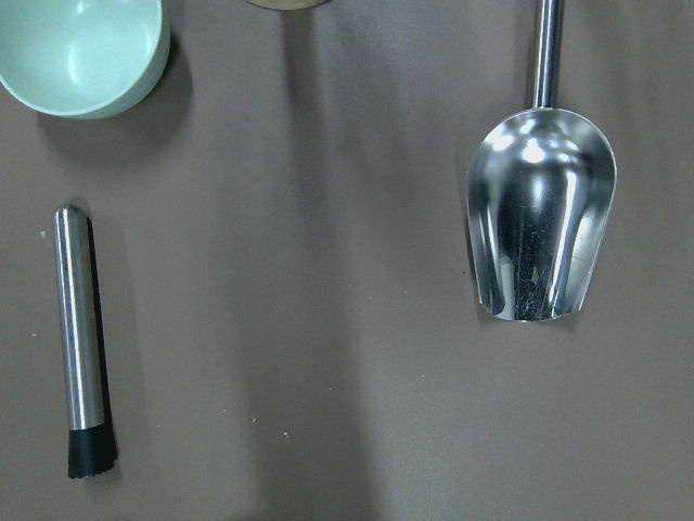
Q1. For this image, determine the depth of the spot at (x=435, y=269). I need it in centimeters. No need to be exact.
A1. Its depth is about 37 centimeters.

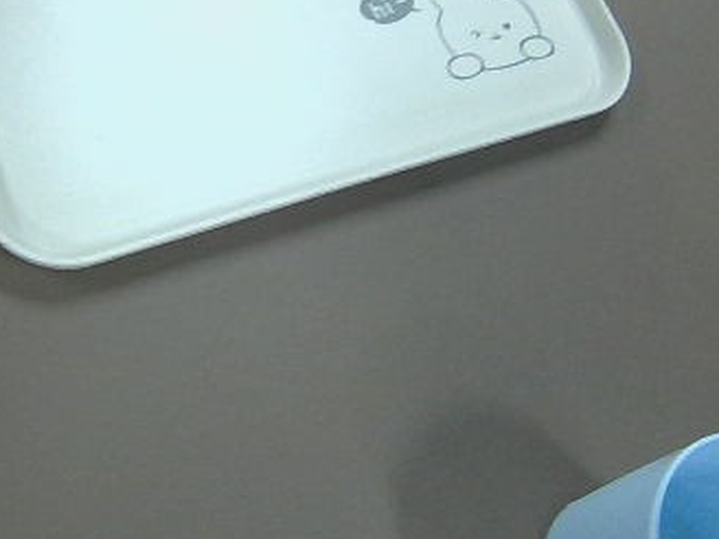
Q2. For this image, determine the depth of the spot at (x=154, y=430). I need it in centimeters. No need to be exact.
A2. Its depth is about 36 centimeters.

